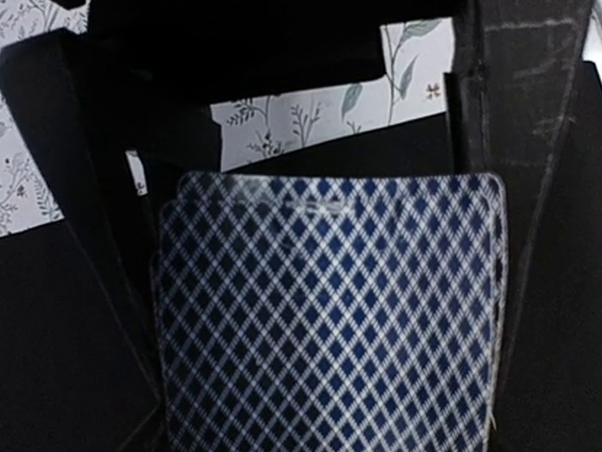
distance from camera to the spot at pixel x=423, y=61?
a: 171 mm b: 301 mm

b

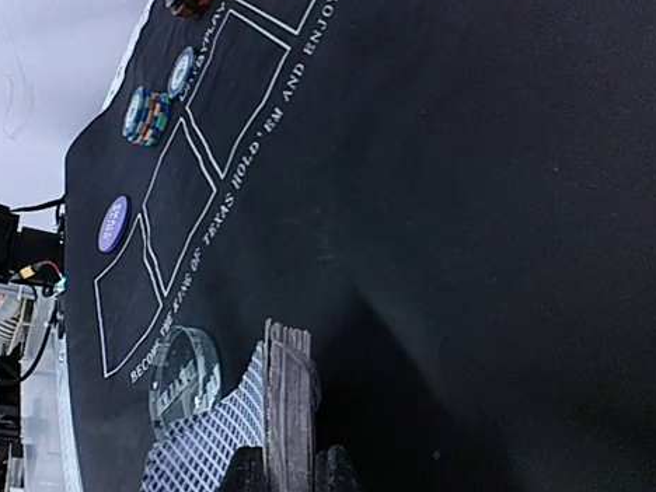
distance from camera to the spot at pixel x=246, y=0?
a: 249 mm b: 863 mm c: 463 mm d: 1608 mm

a

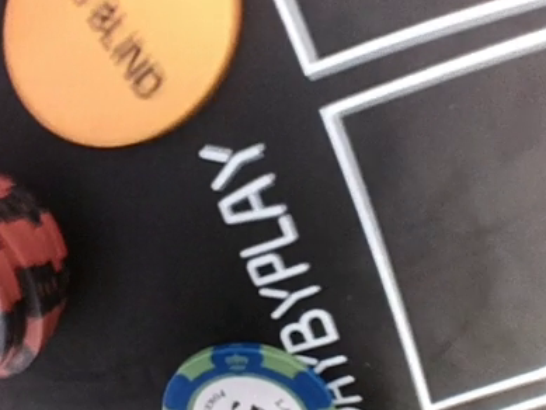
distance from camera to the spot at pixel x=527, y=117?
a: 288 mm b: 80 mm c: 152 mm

b

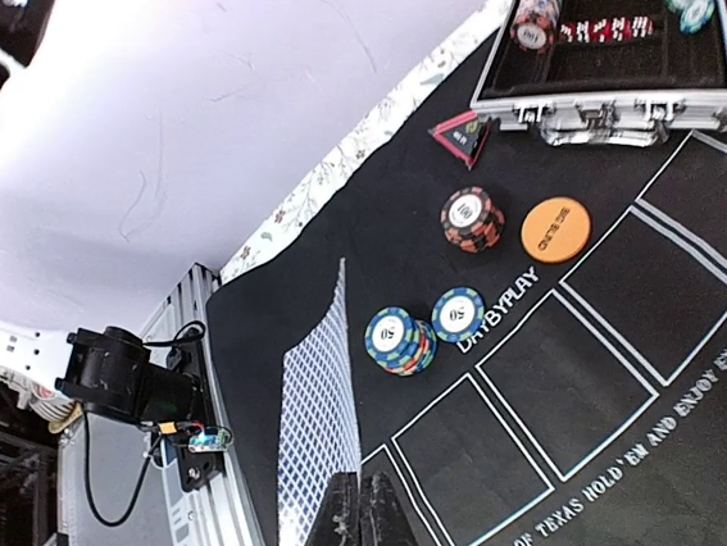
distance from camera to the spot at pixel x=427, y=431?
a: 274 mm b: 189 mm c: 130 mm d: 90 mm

a

